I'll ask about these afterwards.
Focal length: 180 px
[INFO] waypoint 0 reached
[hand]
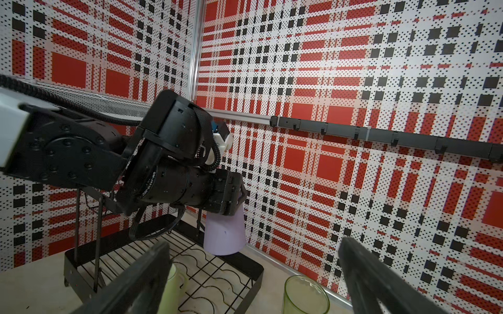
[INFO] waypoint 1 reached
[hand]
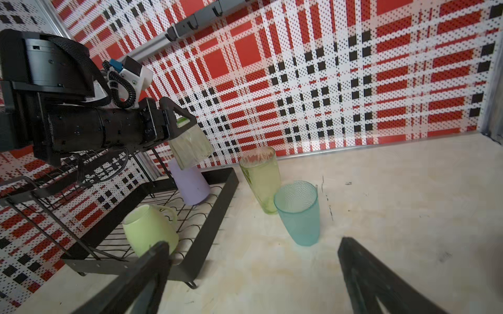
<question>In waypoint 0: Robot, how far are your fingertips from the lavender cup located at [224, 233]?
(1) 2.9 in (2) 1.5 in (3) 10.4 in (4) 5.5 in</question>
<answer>(3)</answer>
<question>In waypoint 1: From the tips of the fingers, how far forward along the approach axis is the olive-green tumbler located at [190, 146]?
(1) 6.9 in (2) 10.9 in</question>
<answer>(2)</answer>
